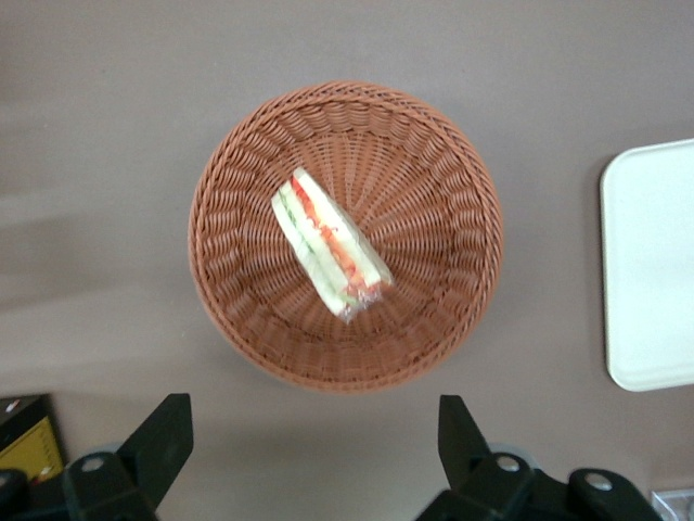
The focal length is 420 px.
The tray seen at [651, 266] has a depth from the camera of 0.448 m.
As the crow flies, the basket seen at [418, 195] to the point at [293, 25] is 0.203 m.
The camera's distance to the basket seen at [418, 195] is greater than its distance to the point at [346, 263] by 0.089 m.
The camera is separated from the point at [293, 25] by 0.401 m.
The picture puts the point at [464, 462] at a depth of 0.115 m.
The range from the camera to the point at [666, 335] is 0.464 m.
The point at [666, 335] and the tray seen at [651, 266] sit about 0.084 m from each other.
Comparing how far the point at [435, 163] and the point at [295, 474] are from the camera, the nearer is the point at [435, 163].
